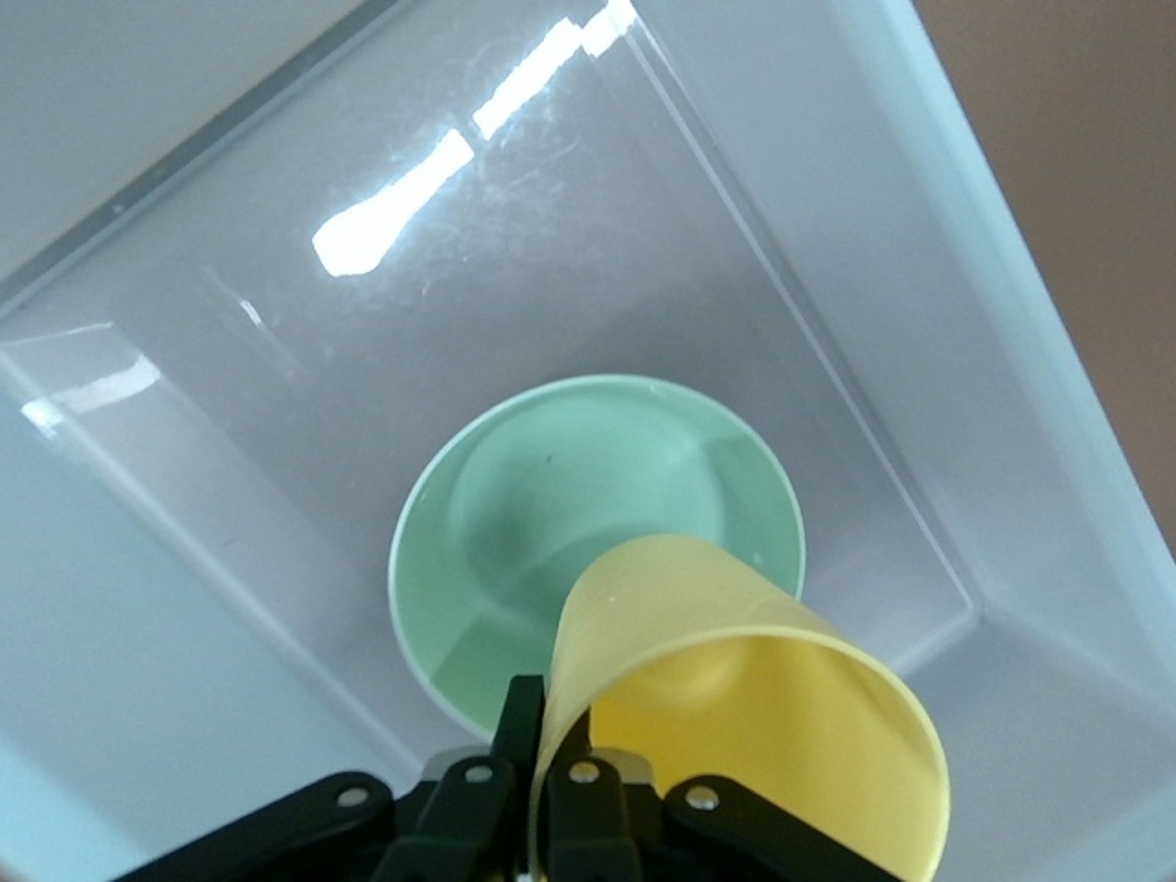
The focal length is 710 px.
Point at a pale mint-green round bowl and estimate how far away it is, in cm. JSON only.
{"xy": [585, 463], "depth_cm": 24.7}
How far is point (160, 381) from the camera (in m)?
0.223
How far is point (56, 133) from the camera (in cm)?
20.0
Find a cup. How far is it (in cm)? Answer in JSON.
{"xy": [704, 671], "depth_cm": 21.6}
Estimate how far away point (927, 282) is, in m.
0.246
